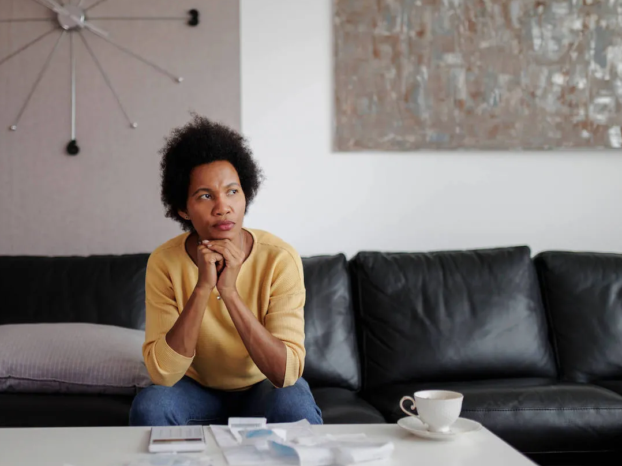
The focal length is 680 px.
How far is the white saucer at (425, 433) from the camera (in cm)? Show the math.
Opposite edges: (397, 424), (482, 426)
Actual span: about 16.2 cm
Span in the image = sqrt((482 - 397)^2 + (426 - 424)^2) = 85 px
Depth = focal length * actual span / span in the image = 680 * 16.2 / 85 = 129.6 cm
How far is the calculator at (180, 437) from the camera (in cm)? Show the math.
Opposite edges: (149, 440), (205, 438)
Actual span: about 10.0 cm
Span in the image = sqrt((205 - 149)^2 + (440 - 438)^2) = 56 px
Depth = focal length * actual span / span in the image = 680 * 10.0 / 56 = 121.4 cm
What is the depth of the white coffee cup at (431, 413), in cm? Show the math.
Opposite edges: (399, 405), (462, 405)
Actual span: about 11.5 cm
Span in the image = 462 - 399 = 63 px
Depth = focal length * actual span / span in the image = 680 * 11.5 / 63 = 124.1 cm
